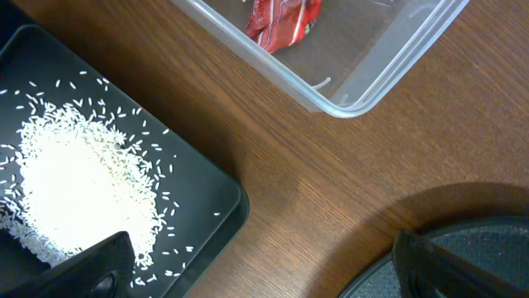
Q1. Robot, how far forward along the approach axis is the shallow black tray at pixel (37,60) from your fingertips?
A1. 17.4 cm along the approach axis.

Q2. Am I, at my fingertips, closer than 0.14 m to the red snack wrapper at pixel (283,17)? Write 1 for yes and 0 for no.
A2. 0

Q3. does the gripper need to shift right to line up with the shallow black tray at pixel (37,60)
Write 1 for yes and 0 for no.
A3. 0

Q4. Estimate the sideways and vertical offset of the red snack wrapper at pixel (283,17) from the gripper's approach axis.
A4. Move the gripper 1.5 cm right and 7.3 cm up.

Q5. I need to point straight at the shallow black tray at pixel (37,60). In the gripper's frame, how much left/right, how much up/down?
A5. Move 20.1 cm left and 3.9 cm up.

